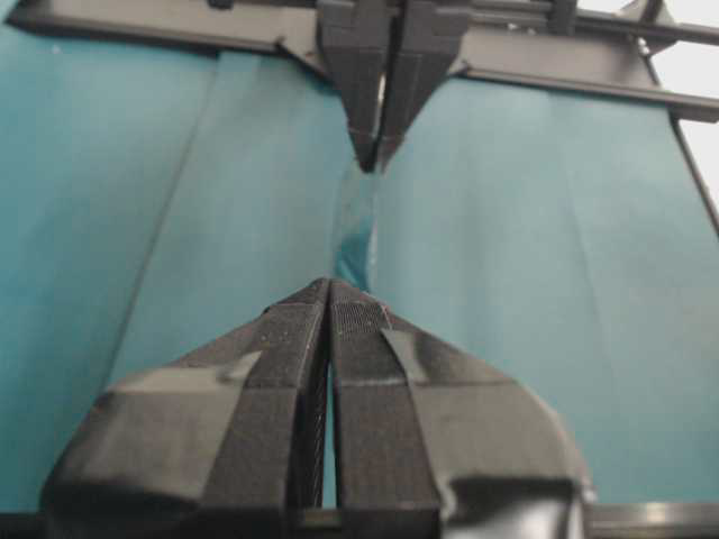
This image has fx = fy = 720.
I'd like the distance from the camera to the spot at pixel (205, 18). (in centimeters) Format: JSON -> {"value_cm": 73.0}
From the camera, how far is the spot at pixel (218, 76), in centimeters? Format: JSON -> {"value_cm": 65.7}
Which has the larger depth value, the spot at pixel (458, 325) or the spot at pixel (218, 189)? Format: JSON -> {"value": "spot at pixel (218, 189)"}
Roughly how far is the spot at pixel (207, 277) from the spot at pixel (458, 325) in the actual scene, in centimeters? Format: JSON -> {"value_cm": 17.1}
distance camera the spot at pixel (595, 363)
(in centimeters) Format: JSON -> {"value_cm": 46.1}
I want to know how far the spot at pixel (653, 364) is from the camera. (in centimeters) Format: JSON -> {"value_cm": 46.5}
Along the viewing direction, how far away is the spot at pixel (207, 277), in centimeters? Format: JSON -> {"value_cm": 48.1}
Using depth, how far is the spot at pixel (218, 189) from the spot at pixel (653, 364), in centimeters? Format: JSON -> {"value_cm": 33.2}
